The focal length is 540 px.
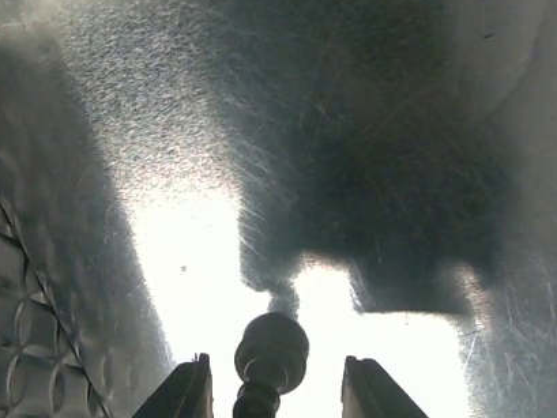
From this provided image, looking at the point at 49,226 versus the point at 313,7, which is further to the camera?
the point at 49,226

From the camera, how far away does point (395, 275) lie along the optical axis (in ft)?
0.363

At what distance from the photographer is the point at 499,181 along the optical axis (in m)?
0.101

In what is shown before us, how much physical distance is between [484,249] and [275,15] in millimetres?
60

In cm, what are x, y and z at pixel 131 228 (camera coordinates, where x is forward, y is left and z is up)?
(11.8, 3.3, -0.4)

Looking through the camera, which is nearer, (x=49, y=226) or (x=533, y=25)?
(x=533, y=25)

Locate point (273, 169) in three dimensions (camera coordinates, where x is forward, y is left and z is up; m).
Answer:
(0.108, 0.001, 0.008)

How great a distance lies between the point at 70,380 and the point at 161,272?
0.038 m

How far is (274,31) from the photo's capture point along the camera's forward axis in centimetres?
9.9

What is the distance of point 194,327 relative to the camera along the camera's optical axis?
0.405ft

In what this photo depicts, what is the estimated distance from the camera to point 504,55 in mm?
94

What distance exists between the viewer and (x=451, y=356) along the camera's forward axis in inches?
4.50

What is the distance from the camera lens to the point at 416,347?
4.53 inches

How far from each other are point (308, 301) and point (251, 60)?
2.04 inches

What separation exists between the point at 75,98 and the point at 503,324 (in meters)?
0.100

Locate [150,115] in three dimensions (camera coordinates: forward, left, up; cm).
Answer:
(10.9, 2.6, 1.9)

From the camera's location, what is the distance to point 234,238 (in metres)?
0.114

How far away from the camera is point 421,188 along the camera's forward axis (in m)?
0.104

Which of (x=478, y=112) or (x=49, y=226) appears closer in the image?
(x=478, y=112)

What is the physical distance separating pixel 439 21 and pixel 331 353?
0.236 feet

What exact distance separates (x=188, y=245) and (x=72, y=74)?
4.3cm
